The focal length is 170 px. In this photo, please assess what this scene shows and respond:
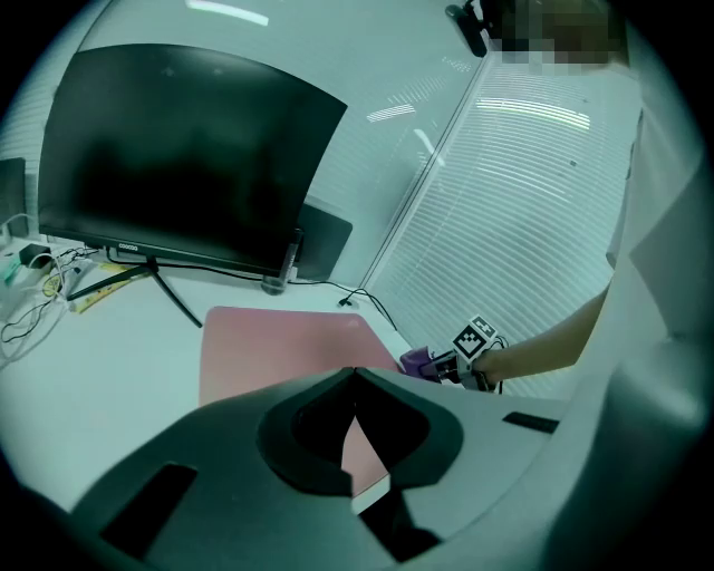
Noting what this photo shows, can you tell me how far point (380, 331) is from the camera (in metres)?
0.546

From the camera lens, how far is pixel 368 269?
769 millimetres

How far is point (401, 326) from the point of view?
2.177 feet

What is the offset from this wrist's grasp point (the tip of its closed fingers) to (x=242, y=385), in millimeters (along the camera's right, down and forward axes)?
(-186, 105, 103)

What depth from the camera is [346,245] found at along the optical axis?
0.645 m

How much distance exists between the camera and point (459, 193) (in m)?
0.530

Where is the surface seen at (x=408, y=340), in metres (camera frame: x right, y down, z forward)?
(0.209, 0.218, 0.626)

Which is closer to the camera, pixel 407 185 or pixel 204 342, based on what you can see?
pixel 204 342

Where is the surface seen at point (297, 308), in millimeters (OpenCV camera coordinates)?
(-161, 64, 449)

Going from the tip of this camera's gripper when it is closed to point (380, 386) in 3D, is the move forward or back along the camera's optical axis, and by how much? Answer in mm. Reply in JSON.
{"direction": "back", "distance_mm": 32}

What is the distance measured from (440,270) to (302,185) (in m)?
0.516

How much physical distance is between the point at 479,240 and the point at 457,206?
0.157 meters

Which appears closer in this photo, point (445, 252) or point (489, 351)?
point (489, 351)

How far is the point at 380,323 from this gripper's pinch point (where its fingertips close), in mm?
494

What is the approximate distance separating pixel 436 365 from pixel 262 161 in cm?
53.4

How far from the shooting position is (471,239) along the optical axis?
492mm

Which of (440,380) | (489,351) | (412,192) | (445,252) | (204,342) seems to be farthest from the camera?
(412,192)

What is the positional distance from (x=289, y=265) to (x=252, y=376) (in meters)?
0.273

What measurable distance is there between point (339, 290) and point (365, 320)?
0.571ft

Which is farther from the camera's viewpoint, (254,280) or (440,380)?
(254,280)

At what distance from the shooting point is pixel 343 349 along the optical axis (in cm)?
39.5

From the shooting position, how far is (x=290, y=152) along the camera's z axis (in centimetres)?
22.7

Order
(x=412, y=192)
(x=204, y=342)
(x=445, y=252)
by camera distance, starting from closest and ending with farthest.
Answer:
(x=204, y=342), (x=445, y=252), (x=412, y=192)

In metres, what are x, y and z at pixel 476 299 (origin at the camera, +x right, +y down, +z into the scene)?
(0.383, 0.045, 0.464)

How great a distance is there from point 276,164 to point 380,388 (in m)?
0.327

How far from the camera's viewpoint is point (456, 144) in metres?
0.528

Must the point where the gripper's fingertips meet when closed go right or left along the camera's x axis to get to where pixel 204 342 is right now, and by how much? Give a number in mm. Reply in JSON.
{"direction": "left", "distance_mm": 275}
